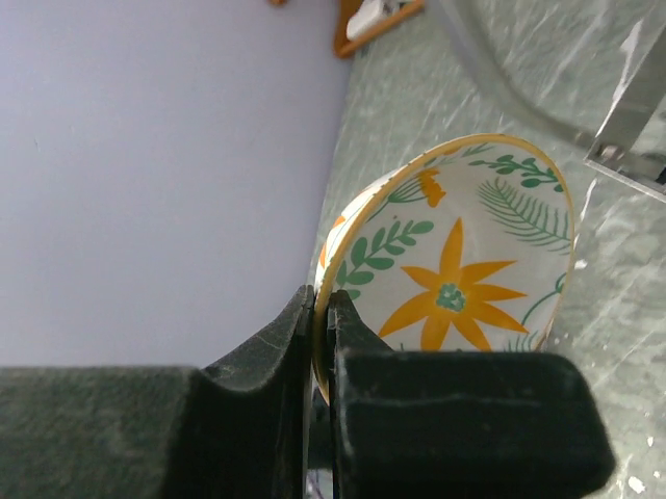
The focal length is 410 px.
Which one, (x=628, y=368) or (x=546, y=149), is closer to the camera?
(x=628, y=368)

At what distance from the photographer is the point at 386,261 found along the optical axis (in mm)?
173

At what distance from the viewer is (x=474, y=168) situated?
16.3cm

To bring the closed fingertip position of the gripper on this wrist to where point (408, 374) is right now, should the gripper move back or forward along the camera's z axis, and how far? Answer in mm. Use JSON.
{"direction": "back", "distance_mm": 116}

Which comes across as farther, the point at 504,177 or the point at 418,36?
the point at 418,36

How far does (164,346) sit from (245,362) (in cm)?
73.3

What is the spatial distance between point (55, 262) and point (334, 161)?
0.484 meters

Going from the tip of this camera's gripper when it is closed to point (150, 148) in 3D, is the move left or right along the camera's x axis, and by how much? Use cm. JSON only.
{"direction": "left", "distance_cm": 30.4}

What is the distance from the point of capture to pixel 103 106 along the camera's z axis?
61.9 cm

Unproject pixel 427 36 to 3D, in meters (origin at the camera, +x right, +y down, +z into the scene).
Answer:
(0.112, -0.271, 0.525)

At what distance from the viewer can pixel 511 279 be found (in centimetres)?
18.9

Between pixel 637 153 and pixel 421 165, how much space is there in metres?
0.215

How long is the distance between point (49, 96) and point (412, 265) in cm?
65.5

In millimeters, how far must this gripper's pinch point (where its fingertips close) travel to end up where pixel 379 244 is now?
33

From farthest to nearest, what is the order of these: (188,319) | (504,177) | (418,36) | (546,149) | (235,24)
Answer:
(188,319) > (235,24) > (418,36) > (546,149) > (504,177)

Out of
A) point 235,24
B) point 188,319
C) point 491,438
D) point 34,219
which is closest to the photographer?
point 491,438

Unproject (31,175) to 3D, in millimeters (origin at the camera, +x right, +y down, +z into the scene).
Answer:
(-459, -106, 600)

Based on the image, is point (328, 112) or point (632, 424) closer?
point (632, 424)

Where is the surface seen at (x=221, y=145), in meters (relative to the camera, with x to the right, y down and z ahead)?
(-0.205, -0.174, 0.698)

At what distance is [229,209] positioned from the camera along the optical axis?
2.380 ft

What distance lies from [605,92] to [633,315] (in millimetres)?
165

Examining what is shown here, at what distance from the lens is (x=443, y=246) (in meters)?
0.183

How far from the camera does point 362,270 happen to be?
0.168 meters

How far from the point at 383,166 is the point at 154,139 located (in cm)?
37.3

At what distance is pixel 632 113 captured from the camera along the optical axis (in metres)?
0.220

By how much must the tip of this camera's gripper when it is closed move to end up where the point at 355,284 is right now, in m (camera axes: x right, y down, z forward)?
(0.009, -0.001, 0.018)

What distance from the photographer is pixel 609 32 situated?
1.001 ft
